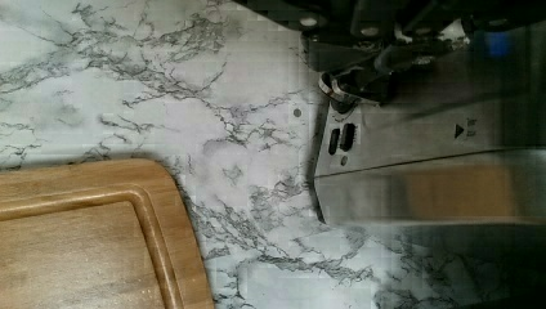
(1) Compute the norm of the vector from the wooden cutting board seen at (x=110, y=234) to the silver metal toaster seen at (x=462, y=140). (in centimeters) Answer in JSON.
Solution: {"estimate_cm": 17.9}
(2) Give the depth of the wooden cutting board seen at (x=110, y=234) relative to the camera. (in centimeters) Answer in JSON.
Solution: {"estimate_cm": 21.4}
